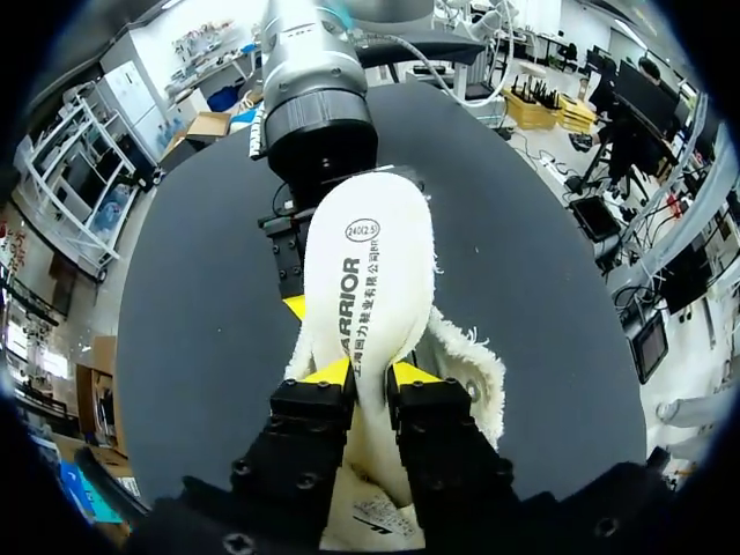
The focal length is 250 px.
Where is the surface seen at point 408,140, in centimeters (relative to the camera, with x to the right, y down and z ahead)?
(5.0, -18.1, 30.2)

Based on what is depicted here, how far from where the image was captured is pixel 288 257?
180 mm

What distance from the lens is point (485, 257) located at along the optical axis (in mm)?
210

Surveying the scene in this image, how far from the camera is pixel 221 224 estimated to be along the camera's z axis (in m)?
0.281

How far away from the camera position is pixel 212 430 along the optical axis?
16.3cm

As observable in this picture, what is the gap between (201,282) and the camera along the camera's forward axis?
0.242 metres

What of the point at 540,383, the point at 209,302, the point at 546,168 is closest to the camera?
the point at 540,383

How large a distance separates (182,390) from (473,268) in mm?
330

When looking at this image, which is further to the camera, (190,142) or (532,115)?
(532,115)

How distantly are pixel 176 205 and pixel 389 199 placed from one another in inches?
18.08

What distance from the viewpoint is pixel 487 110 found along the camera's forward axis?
1253 millimetres

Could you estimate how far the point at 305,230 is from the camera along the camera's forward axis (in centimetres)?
18.8

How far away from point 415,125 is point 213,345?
393 mm

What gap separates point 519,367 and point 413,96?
0.466 meters

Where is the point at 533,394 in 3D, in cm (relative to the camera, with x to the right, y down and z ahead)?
(13.2, 10.1, 14.9)

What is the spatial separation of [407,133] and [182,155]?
115.4 centimetres

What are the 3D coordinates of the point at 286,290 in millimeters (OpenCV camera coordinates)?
(-65, 15, 177)

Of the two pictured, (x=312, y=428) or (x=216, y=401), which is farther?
(x=216, y=401)

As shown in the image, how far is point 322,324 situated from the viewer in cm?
9.7

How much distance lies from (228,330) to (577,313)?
1.127 feet

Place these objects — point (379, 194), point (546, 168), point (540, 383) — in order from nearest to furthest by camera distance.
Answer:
point (379, 194), point (540, 383), point (546, 168)

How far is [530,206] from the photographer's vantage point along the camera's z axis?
0.754 feet

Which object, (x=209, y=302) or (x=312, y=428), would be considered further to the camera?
(x=209, y=302)
